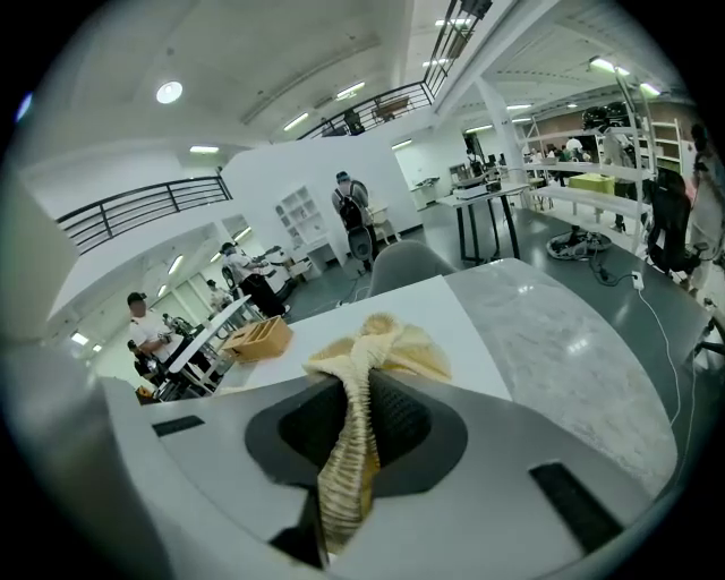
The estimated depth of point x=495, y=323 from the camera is 29.6 cm.
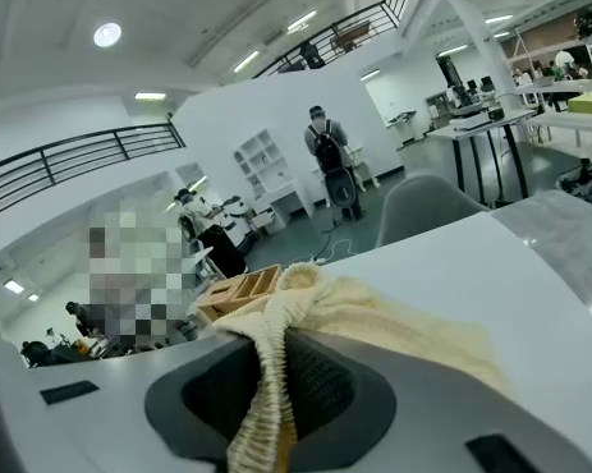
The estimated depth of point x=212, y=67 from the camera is 529.4 cm.
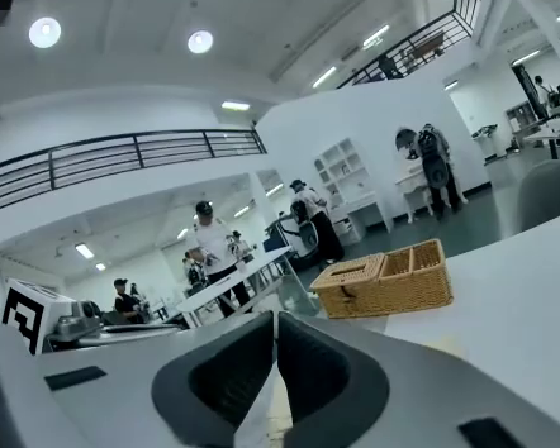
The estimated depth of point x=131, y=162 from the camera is 276.5 cm.
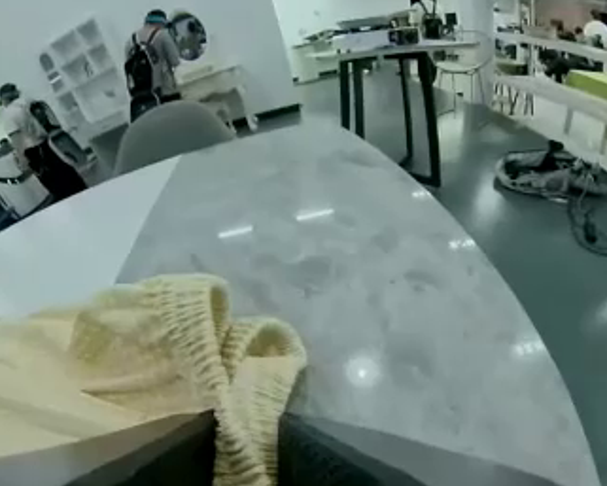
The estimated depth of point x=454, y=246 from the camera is 16.8 cm.
